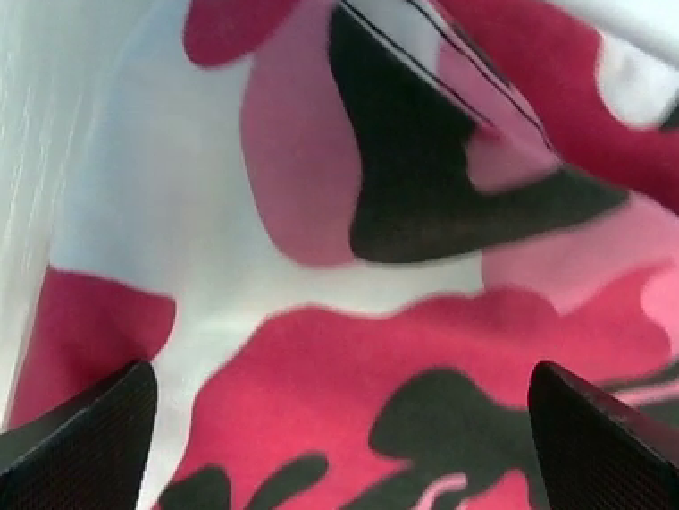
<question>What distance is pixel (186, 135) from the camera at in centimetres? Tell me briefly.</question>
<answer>Close to 12.6 centimeters.</answer>
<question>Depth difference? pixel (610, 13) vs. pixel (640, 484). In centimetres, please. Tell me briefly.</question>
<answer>5.3 centimeters.</answer>
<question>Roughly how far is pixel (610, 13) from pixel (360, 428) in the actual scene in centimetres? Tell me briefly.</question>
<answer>I'd say 10.9 centimeters.</answer>
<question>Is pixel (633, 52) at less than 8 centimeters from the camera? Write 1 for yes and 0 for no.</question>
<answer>0</answer>
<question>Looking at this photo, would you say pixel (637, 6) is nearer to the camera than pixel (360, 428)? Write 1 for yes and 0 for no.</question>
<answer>1</answer>
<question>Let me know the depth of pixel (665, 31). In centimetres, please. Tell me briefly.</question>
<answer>Looks like 15.1 centimeters.</answer>
